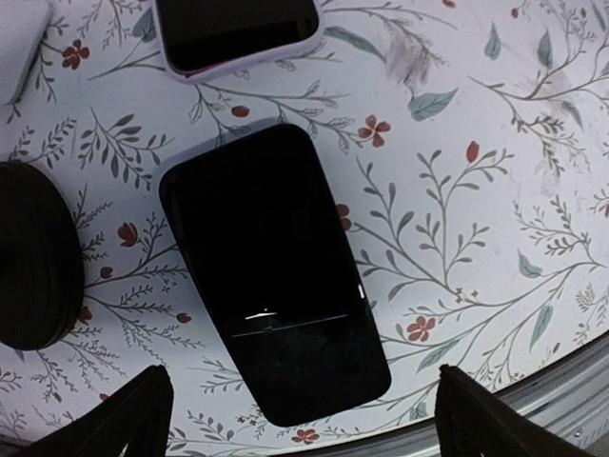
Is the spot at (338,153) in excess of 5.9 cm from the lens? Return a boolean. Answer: true
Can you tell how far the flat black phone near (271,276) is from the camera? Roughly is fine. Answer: 14 cm
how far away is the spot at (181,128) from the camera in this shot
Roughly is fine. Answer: 14 cm
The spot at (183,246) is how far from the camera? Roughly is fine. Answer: 14 cm
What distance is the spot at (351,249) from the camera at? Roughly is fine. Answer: 14 cm
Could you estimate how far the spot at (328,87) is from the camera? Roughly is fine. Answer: 14 cm
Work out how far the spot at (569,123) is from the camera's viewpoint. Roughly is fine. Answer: 15 cm
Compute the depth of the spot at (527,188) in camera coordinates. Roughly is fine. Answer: 15 cm
